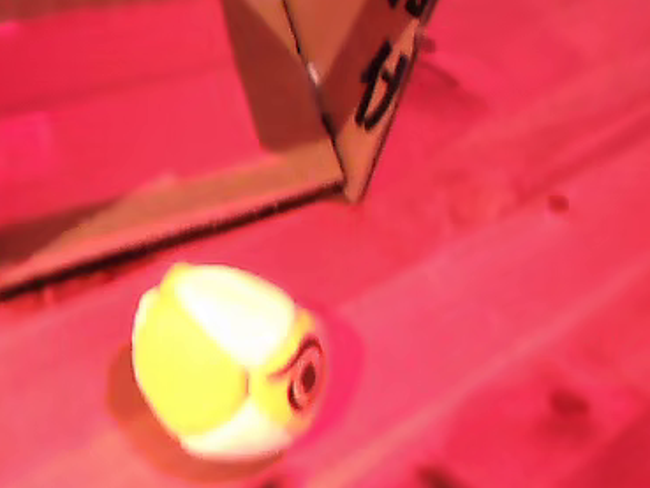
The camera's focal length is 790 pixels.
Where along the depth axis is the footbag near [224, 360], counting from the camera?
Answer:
That's 8.1 inches.
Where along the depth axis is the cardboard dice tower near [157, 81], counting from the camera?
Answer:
That's 10.9 inches.
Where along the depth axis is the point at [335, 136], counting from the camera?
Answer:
That's 12.2 inches.
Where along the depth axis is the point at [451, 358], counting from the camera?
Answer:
That's 11.0 inches.
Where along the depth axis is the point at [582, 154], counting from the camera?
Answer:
That's 14.7 inches.
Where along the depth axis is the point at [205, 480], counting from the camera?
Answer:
That's 9.0 inches.
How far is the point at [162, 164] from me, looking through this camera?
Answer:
10.7 inches, roughly.
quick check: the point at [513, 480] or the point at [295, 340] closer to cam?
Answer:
The point at [295, 340], I think.
